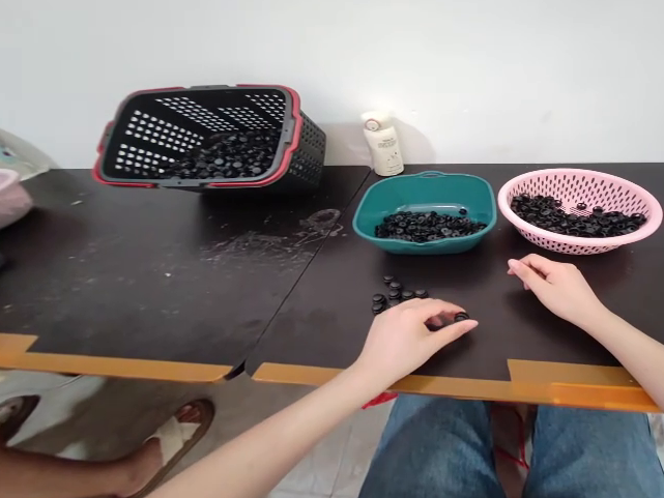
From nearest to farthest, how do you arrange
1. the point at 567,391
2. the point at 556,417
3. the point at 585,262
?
the point at 567,391, the point at 585,262, the point at 556,417

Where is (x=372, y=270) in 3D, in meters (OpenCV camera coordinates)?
(0.060, 0.043, 0.516)

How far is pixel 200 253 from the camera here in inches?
26.62

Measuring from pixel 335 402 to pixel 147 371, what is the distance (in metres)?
0.265

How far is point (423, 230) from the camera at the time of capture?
509 millimetres

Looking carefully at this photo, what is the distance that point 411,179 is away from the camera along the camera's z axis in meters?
0.555

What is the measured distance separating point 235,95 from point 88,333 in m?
0.517

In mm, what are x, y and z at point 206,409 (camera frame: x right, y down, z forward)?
(-321, 592, 1257)

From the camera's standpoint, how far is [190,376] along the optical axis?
49.0 cm

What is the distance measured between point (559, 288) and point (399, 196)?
0.341 meters

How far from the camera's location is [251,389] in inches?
51.14

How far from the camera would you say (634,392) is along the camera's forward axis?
0.942ft

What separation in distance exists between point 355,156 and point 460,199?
12.45 inches

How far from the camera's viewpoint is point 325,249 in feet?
1.932

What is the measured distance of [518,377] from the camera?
34.3 centimetres

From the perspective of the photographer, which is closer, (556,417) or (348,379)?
(348,379)

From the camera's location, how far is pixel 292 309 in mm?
507

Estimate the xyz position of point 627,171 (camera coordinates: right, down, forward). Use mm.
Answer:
(631, -211, 541)

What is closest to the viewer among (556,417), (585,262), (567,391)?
(567,391)

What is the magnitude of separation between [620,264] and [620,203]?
0.452 ft

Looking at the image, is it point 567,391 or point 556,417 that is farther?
point 556,417

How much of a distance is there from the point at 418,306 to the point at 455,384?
0.115 m

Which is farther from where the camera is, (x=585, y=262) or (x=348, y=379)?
(x=585, y=262)
